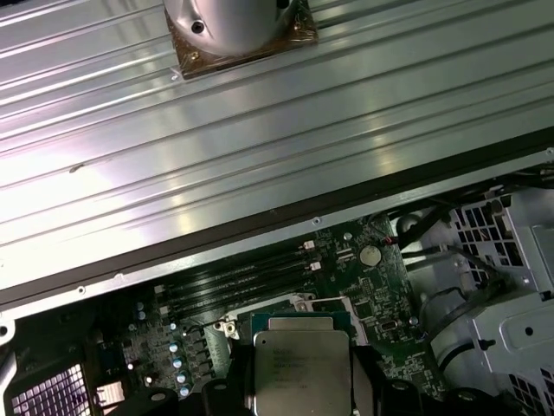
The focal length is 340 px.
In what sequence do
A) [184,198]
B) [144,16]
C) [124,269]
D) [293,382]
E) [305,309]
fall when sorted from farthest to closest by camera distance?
1. [144,16]
2. [184,198]
3. [305,309]
4. [124,269]
5. [293,382]

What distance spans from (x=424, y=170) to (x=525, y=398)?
26.3 cm

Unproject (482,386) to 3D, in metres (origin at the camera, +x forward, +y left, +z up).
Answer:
(0.329, -0.200, -0.168)

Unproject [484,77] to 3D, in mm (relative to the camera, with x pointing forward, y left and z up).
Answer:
(378, -232, 151)

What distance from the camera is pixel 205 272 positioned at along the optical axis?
0.337 meters

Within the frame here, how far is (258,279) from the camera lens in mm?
333

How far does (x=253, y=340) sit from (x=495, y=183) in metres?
0.252

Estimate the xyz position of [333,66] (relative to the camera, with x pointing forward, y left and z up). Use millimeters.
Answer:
(384, -64, 165)

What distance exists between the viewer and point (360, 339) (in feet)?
1.066

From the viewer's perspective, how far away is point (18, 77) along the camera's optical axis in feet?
1.306

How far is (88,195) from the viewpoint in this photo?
14.87 inches

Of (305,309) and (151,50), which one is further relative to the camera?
(151,50)

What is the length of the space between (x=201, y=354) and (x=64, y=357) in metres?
0.112

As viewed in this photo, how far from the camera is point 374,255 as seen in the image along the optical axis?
1.075 ft

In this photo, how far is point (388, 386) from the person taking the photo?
10.5 cm

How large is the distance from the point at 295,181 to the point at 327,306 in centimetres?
13.4

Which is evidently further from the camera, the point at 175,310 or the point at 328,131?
the point at 328,131

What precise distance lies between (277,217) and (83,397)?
0.245 metres

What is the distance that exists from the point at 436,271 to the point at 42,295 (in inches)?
13.05

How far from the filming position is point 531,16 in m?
0.385

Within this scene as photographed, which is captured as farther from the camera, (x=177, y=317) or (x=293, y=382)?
(x=177, y=317)

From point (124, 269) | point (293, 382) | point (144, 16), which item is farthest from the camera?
point (144, 16)

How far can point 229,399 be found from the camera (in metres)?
0.100
